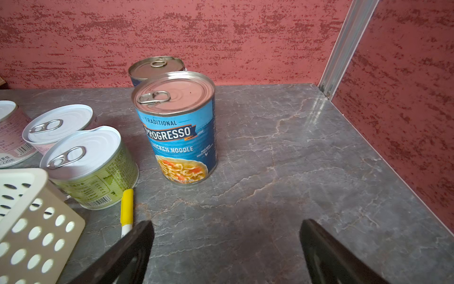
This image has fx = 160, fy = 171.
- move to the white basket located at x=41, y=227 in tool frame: 157 millimeters left, then 36 millimeters down, then 26 millimeters forward
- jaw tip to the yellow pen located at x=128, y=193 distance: 159 millimeters
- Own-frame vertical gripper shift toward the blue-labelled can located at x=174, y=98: up
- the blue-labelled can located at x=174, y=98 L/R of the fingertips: left
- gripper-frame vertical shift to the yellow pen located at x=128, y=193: 58 millimeters down
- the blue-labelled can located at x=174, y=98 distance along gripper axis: 100 millimeters
